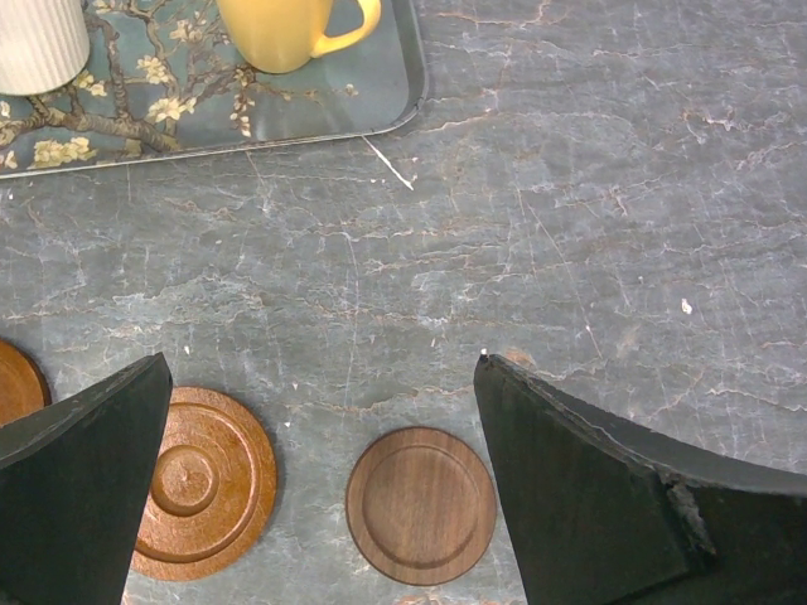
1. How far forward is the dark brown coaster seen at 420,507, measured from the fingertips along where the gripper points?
2.9 cm
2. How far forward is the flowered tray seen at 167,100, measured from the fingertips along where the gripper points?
27.3 cm
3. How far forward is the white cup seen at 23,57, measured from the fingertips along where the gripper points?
25.3 cm
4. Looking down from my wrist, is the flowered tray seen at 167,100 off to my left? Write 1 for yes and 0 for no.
1
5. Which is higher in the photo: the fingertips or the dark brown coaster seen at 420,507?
the fingertips
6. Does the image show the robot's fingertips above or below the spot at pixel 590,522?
above
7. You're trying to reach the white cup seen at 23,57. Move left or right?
left
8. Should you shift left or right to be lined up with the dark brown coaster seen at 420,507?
right
